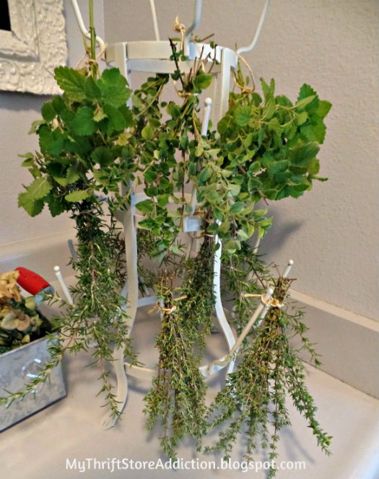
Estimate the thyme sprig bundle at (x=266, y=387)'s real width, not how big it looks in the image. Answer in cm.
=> Approximately 11 centimetres.
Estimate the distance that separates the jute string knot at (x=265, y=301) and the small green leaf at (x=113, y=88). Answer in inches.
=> Approximately 11 inches.
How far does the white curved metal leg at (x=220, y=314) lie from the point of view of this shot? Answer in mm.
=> Approximately 565 millimetres.
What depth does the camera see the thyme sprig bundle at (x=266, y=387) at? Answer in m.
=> Approximately 0.51 metres.
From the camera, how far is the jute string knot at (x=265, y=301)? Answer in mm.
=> Approximately 478 millimetres.
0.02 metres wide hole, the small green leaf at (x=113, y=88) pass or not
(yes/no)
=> No.
